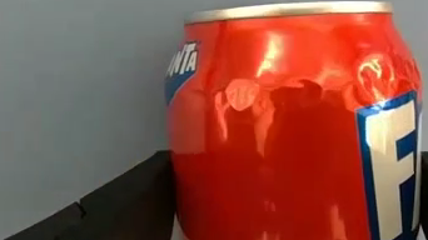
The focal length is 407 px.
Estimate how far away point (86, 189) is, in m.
0.115
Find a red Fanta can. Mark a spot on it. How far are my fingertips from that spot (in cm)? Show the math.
Where the fingertips would meet: pixel (295, 171), depth: about 11.0 cm
Red Fanta can: pixel (291, 165), depth: about 8.3 cm
Ahead = object depth - fingertip depth = 8.3 - 11.0 = -2.7 cm
Right of the fingertips: about -0.3 cm
Down from the fingertips: about -0.6 cm
Distance = sqrt(ahead^2 + right^2 + down^2) = sqrt((-2.7)^2 + (-0.3)^2 + (-0.6)^2) = 2.8 cm
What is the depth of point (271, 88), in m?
0.082
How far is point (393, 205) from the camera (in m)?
0.086
